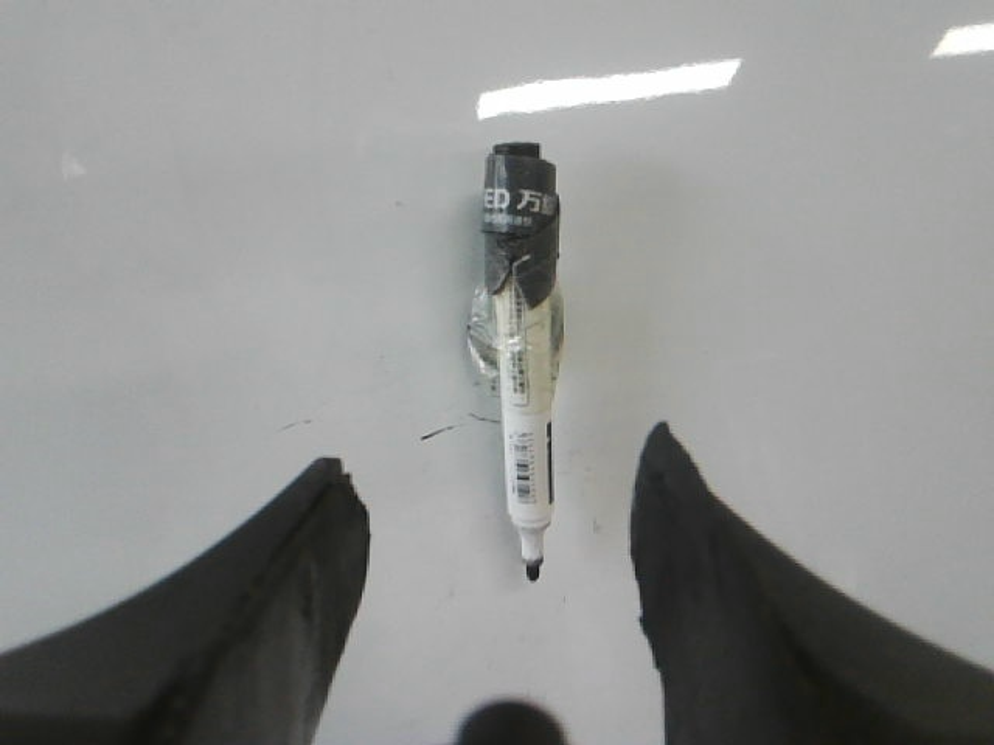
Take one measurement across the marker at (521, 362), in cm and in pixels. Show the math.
Actual size ≈ 12.6 cm
Opposite edges: (521, 143), (521, 544)
Size in pixels = 544 − 143 = 401 px
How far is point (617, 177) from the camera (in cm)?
23.4
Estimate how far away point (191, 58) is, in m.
0.21
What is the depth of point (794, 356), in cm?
25.5
